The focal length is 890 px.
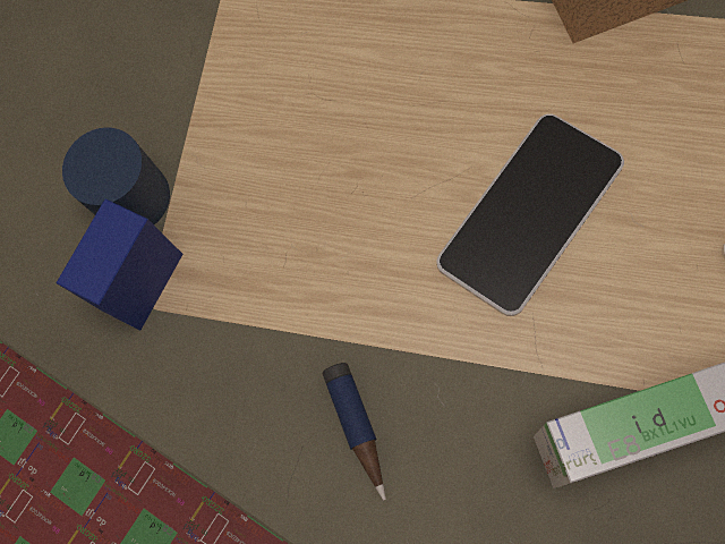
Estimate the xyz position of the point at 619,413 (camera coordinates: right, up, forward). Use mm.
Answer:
(144, -79, 507)

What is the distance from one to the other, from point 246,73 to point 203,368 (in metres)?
0.233

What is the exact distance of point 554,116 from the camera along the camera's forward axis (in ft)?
2.120

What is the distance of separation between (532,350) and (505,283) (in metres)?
0.049

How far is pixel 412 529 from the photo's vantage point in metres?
0.587

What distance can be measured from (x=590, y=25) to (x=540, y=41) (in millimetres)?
38

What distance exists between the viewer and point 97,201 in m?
0.603

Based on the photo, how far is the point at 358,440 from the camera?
0.587 m

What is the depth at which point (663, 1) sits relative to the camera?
656 mm

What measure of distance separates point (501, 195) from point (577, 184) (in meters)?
0.053

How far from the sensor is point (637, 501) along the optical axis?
1.897 feet

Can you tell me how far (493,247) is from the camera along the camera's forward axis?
2.048ft

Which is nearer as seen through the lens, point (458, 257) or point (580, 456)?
point (580, 456)

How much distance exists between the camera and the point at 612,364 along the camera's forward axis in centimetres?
60.3

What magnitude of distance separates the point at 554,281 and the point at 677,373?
99 millimetres

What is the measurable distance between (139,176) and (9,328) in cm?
16.1

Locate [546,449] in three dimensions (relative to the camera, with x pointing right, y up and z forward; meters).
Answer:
(0.112, -0.108, 0.550)

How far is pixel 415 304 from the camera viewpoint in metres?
0.627

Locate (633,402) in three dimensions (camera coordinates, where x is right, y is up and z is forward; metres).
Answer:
(0.152, -0.073, 0.507)
